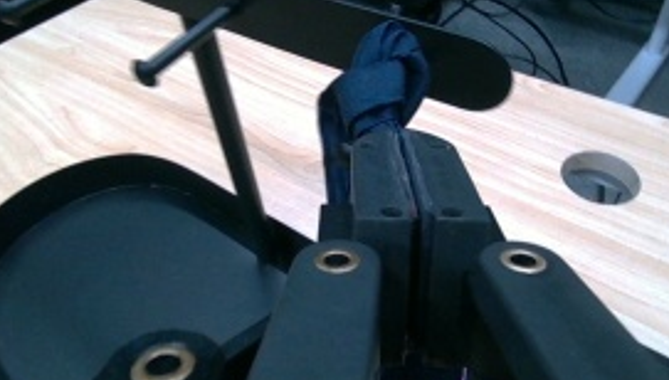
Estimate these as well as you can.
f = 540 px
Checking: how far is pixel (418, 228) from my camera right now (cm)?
About 8.4 cm
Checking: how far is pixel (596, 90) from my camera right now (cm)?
About 138.4 cm
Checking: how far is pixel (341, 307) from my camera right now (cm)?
About 6.5 cm
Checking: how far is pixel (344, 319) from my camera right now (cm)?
About 6.3 cm
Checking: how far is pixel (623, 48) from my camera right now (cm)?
About 150.6 cm
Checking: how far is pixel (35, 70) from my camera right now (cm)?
About 50.0 cm
